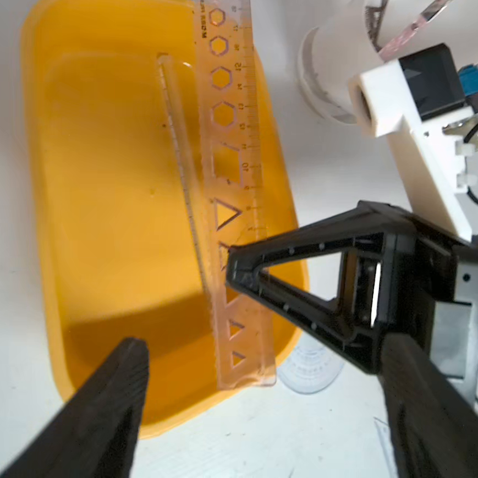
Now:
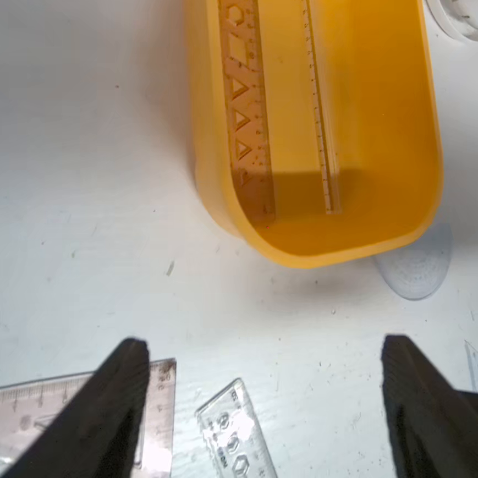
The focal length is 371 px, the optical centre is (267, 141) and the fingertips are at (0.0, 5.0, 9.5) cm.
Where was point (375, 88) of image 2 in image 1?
[247, 200]
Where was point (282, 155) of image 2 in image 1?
[158, 287]
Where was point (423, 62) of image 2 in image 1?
[282, 175]
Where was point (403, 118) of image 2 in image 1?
[271, 230]
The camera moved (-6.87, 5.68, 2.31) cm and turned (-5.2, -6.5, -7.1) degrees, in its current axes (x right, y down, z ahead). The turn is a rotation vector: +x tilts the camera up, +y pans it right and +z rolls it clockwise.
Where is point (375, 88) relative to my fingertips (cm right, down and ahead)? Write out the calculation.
Match in image 1: (247, 200)
Lens distortion: small
Without the rotation = (247, 200) rotated by (5.2, 6.5, 7.1) degrees = (284, 166)
Shift in x = 284 - 375 = -91 px
Pixels from centre = 284 - 267 = 17 px
Depth = (focal length * move right - pixels from centre * move ahead) / shift = (371 * (-6.87) - 17 * 2.31) / (-91) = (-2548.77 - 39.27) / (-91) = -2588.04 / (-91) = 28.4 cm
Right of the camera ≈ 8.3 cm
Down from the camera ≈ -3.8 cm
From the fingertips = (right, down, depth) - fingertips = (8.3, -3.8, 28.4) - (0.0, 5.0, 9.5) = (8.3, -8.8, 18.9) cm
Between the fingers? no
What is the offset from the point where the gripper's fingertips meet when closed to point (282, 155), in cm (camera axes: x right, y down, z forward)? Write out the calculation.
Match in image 1: (158, 287)
Lens distortion: small
Without the rotation = (158, 287) rotated by (5.2, 6.5, 7.1) degrees = (191, 235)
Shift in x = 191 - 282 = -91 px
Pixels from centre = 191 - 267 = -76 px
Depth = (focal length * move right - pixels from centre * move ahead) / shift = (371 * (-6.87) - (-76) * 2.31) / (-91) = (-2548.77 - (-175.56)) / (-91) = -2373.21 / (-91) = 26.1 cm
Right of the camera = (x - centre x) * depth / focal length = (282 - 267) * 26.1 / 371 = 1.1 cm
Down from the camera = (y - centre y) * depth / focal length = (155 - 141) * 26.1 / 371 = 1.0 cm
From the fingertips = (right, down, depth) - fingertips = (1.1, 1.0, 26.1) - (0.0, 5.0, 9.5) = (1.1, -4.0, 16.6) cm
Between the fingers? no
